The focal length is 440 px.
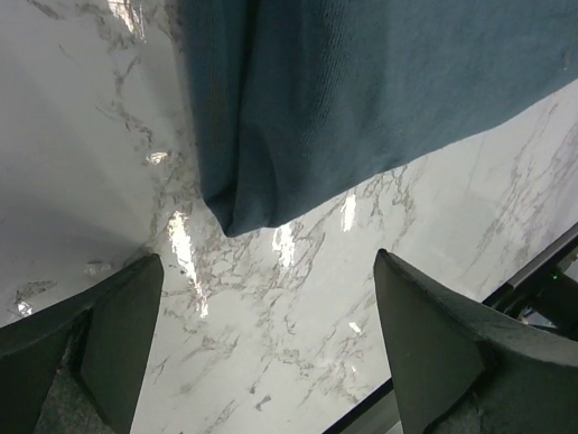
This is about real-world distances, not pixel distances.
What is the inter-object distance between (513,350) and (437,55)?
0.297 ft

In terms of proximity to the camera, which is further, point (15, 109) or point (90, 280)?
point (90, 280)

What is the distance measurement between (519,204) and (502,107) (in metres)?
0.231

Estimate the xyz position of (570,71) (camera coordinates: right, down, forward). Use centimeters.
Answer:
(12.8, -6.6, 20.1)

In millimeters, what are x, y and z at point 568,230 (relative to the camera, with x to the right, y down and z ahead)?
(365, 17, 586)

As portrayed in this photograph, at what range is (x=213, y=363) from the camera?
0.211 m

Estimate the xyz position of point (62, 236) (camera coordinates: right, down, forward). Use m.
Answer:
(-0.065, 0.005, 0.122)

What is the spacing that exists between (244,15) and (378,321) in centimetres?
25.6

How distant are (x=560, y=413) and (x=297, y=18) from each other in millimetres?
87

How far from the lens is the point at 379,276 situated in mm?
143

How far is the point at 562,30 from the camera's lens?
18.1cm

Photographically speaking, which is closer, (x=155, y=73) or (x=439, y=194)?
(x=155, y=73)

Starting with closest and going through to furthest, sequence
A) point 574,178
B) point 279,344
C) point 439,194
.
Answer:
point 279,344 < point 439,194 < point 574,178

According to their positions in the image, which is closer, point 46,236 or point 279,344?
point 46,236

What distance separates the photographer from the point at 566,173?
16.44 inches

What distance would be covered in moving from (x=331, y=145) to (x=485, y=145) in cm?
18.2

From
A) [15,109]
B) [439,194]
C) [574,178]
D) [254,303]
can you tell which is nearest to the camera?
[15,109]

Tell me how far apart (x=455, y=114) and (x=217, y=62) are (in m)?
0.085

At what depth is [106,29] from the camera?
99 millimetres

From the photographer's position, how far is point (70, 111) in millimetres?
104

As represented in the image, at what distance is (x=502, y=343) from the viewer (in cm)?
7.6

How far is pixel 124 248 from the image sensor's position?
13.8 cm

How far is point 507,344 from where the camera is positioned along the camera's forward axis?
75mm
